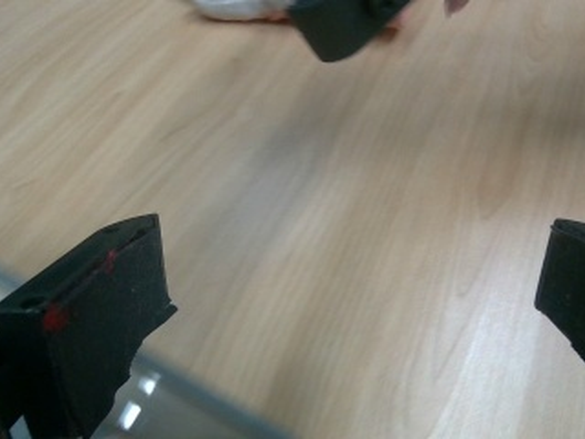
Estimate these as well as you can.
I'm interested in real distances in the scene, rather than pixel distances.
Question: Judging from the image, how far is point (50,24) from point (227,366)? No need to be exact.
Answer: I get 13 inches.

Question: Judging from the image, how far is point (571,176) from point (406,174)? No need to be exact.
Answer: I get 5 inches.

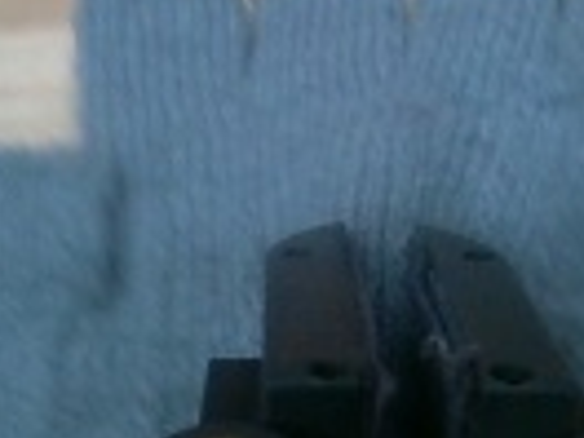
Question: Judging from the image, how far is point (400,95) from point (511,395)? No need to be exact.
Answer: I get 2 inches.

Question: Judging from the image, how far is point (223,219) from point (449,241)? No need to be exact.
Answer: I get 1 inch.

